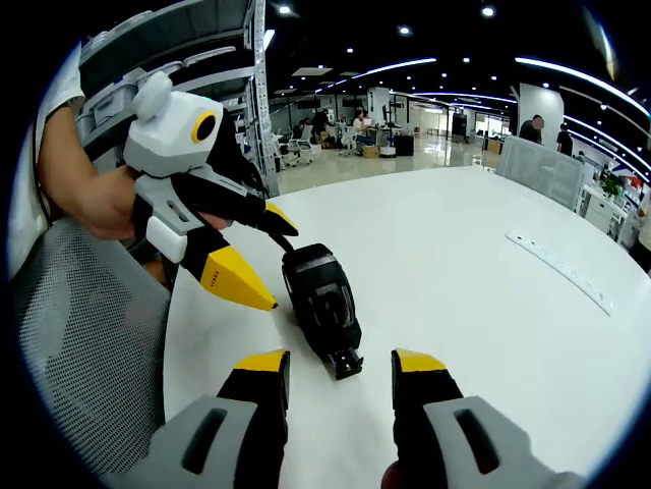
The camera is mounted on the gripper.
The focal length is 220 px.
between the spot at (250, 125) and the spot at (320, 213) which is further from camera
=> The spot at (250, 125).
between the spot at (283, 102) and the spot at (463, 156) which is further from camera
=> The spot at (283, 102).
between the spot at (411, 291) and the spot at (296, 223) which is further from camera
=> The spot at (296, 223).
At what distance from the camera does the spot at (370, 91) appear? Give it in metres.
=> Roughly 4.80 metres.
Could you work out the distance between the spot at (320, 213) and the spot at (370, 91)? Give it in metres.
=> Roughly 6.26 metres.
